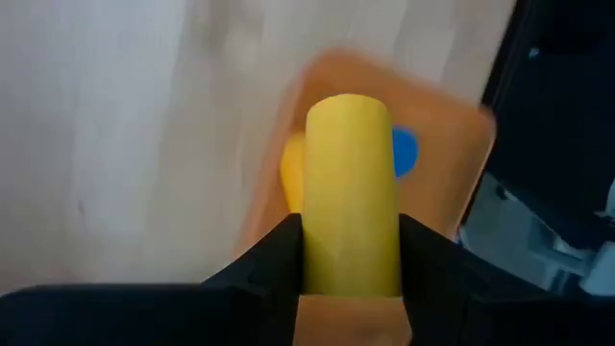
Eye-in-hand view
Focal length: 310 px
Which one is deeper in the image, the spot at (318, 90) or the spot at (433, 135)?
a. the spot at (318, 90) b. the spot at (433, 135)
b. the spot at (433, 135)
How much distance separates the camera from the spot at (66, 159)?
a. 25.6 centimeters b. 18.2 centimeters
b. 18.2 centimeters
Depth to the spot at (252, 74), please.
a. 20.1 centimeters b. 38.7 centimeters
a. 20.1 centimeters
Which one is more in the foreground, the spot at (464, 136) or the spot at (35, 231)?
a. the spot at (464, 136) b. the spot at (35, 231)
b. the spot at (35, 231)
